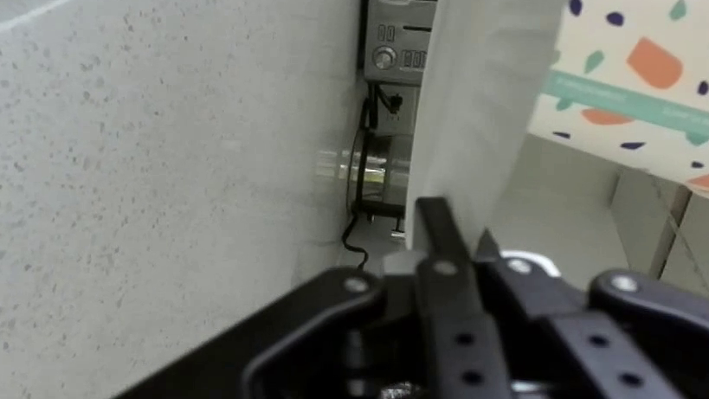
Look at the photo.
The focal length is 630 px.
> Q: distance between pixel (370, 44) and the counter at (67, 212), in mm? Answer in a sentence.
Between pixel (370, 44) and the counter at (67, 212), the distance is 768 mm.
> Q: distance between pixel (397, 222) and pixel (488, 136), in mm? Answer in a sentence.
Between pixel (397, 222) and pixel (488, 136), the distance is 981 mm.
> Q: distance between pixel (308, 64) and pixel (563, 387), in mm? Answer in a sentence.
Between pixel (308, 64) and pixel (563, 387), the distance is 569 mm.
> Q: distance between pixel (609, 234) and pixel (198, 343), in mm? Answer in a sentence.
Between pixel (609, 234) and pixel (198, 343), the distance is 1010 mm.
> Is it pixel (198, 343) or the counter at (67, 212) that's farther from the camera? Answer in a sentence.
Seen from the camera, of pixel (198, 343) and the counter at (67, 212) the further one is pixel (198, 343).
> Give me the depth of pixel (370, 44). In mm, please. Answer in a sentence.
The depth of pixel (370, 44) is 954 mm.
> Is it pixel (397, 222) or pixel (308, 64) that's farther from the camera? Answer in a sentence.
Between pixel (397, 222) and pixel (308, 64), the greater distance from the camera belongs to pixel (397, 222).
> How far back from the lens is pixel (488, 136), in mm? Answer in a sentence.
The camera sees pixel (488, 136) at a depth of 147 mm.
